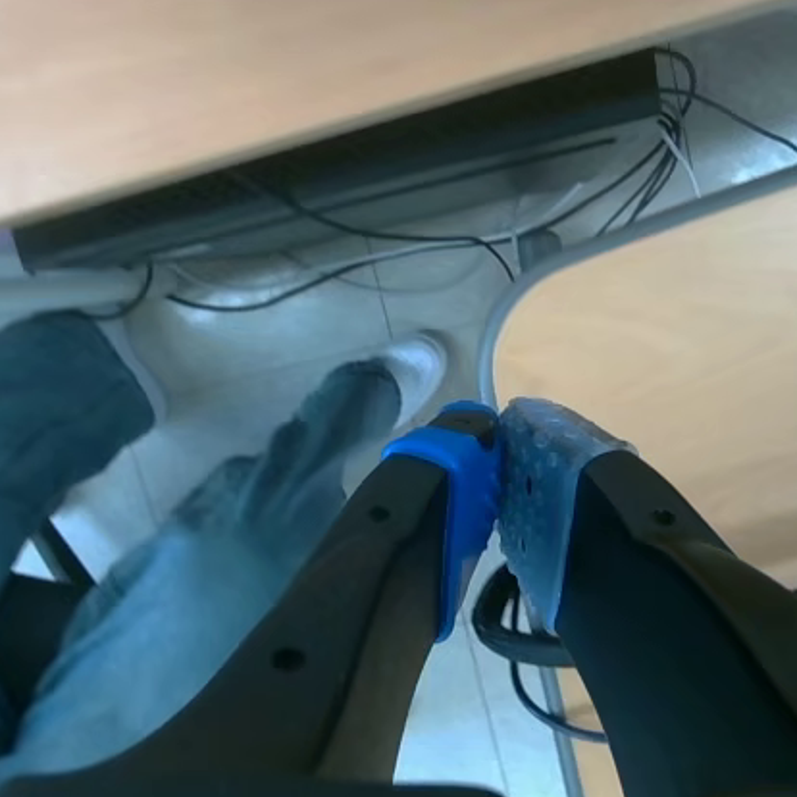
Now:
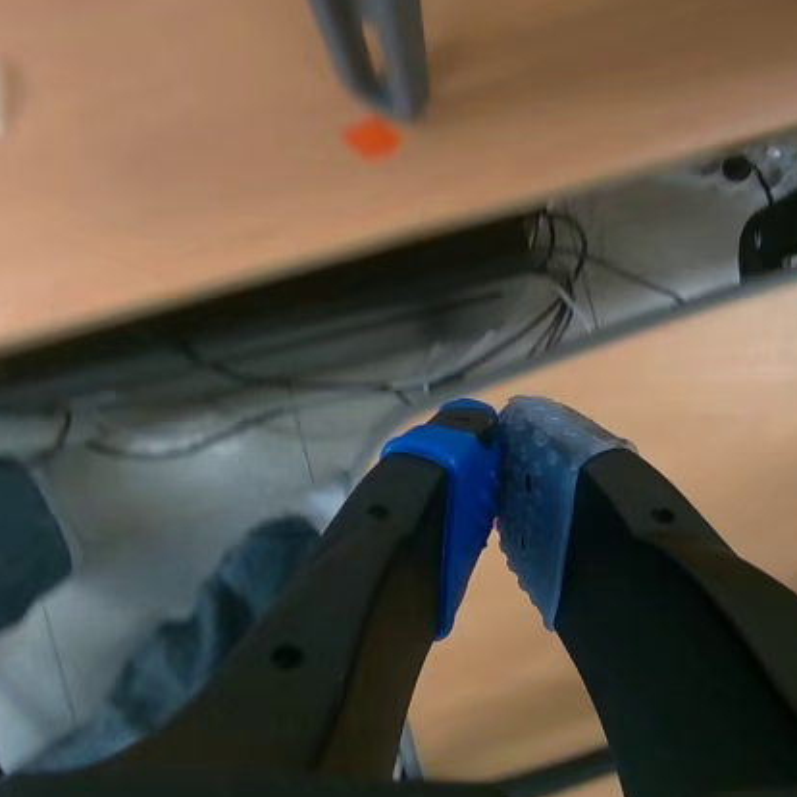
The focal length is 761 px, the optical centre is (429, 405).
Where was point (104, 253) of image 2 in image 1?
[221, 88]
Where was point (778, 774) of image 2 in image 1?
on the gripper
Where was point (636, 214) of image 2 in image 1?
[747, 50]
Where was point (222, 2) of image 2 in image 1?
out of view
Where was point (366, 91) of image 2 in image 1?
out of view
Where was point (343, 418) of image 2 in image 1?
[422, 272]
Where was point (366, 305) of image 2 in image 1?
[477, 149]
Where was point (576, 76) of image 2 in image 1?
out of view
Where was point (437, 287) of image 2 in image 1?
[555, 130]
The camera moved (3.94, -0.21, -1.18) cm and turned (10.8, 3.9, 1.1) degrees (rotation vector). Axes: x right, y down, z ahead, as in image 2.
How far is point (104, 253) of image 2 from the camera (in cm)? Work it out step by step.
Same point in image 1: (221, 88)
Lens distortion: small
Without the rotation = (221, 88) rotated by (-10.8, -3.9, -1.1) degrees = (173, 245)
Shift in x = 173 - 104 = 69 px
Pixels from centre = 173 - 429 = -256 px
Depth = (focal length * move right - pixels from centre * move ahead) / shift = (761 * 3.94 - (-256) * (-1.18)) / 69 = (2998.34 - 302.08) / 69 = 2696.26 / 69 = 39.1 cm
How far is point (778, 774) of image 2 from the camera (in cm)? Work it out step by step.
Same point in image 1: it moves with the camera, so can't triangulate
Depth ≈ 6.4 cm
